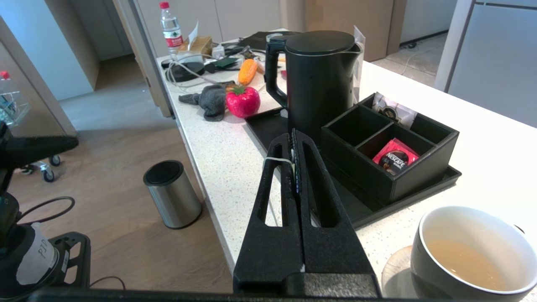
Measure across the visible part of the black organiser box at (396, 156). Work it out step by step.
Physical size: about 19.5 cm
Opposite edges: (327, 124), (440, 177)
Size in pixels = sqrt((440 - 327)^2 + (177 - 124)^2) = 125 px
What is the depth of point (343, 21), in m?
2.606
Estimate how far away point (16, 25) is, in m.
2.724
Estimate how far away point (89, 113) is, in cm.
302.3
